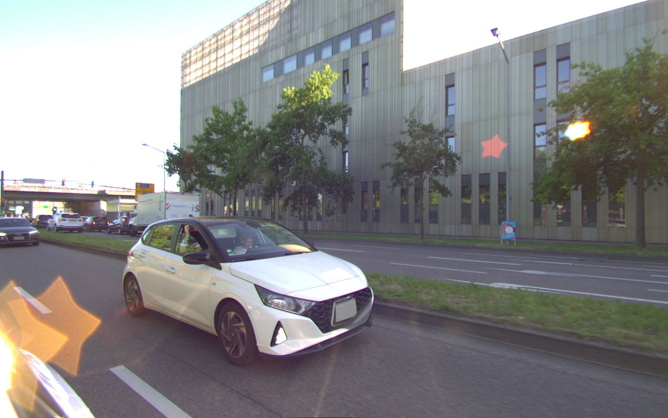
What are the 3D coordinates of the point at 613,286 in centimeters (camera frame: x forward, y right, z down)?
(703, 577, 154)

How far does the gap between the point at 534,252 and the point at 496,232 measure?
9132 mm

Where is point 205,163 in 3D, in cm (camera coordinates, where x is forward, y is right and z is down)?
(4088, -1451, -505)

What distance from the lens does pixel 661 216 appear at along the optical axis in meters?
19.2

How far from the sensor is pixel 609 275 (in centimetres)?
887

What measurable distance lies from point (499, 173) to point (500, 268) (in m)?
17.2

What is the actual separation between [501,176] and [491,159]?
145cm

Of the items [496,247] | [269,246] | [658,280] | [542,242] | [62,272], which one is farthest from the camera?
[542,242]

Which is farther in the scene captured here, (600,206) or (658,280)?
(600,206)

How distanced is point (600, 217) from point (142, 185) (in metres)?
50.9

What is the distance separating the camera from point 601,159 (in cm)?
1768

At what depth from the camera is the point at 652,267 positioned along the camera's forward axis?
10481 millimetres

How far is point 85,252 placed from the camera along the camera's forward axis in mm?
14101

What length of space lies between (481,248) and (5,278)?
1797 centimetres

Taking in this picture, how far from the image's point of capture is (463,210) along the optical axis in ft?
86.1

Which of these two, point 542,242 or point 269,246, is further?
point 542,242

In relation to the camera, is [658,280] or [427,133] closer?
[658,280]

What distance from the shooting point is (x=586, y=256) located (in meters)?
14.5

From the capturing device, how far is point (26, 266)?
1033 cm

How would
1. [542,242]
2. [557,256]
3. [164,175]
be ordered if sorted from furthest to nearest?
[164,175] → [542,242] → [557,256]

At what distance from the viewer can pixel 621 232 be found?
20.2m

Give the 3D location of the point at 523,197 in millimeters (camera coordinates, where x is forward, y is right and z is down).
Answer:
(23619, 13226, -704)

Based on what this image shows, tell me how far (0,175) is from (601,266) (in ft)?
170
